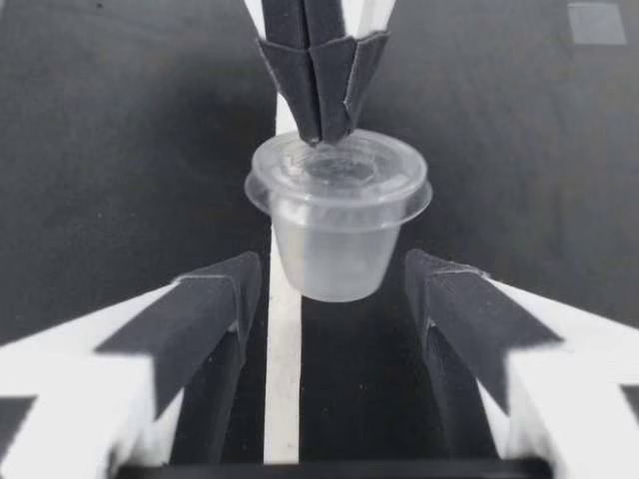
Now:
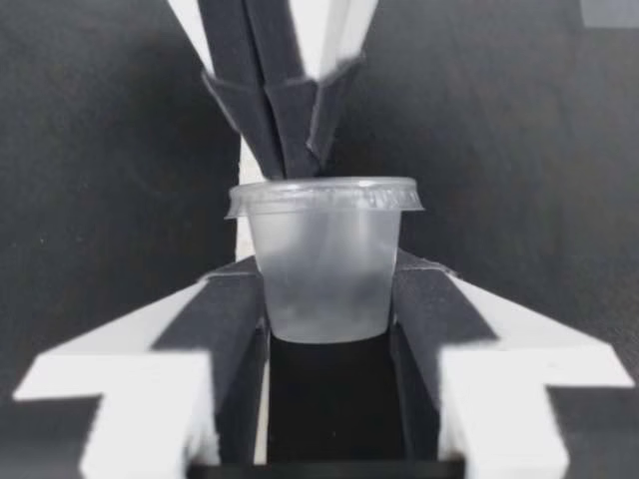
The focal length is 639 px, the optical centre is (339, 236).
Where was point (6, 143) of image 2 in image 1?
[69, 133]
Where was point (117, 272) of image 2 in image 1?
[165, 244]
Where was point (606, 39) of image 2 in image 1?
[594, 54]
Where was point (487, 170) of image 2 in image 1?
[492, 161]
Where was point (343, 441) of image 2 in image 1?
[367, 393]
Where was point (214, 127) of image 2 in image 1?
[252, 122]
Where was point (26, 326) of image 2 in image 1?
[83, 289]
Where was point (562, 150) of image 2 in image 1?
[558, 145]
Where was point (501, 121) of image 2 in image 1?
[504, 120]
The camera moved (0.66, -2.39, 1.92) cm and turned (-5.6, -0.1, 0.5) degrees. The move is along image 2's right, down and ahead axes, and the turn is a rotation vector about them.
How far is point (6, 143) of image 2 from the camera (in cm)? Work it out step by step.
Same point in image 1: (69, 133)
Lens distortion: small
Without the rotation = (69, 133) rotated by (5.6, 0.1, -0.5) degrees = (64, 70)
Shift in y = 70 - 143 = -73 px
Pixels from centre = 70 - 236 = -166 px
Depth = (focal length × move down - pixels from centre × move ahead) / shift = (639 × (-2.39) - (-166) × 1.92) / (-73) = (-1527.21 - (-318.72)) / (-73) = -1208.49 / (-73) = 16.6 cm
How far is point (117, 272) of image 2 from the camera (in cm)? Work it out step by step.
Same point in image 1: (165, 244)
Lens distortion: small
Without the rotation = (165, 244) rotated by (5.6, 0.1, -0.5) degrees = (165, 183)
Shift in y = 183 - 272 = -89 px
Pixels from centre = 183 - 236 = -53 px
Depth = (focal length × move down - pixels from centre × move ahead) / shift = (639 × (-2.39) - (-53) × 1.92) / (-89) = (-1527.21 - (-101.76)) / (-89) = -1425.45 / (-89) = 16.0 cm
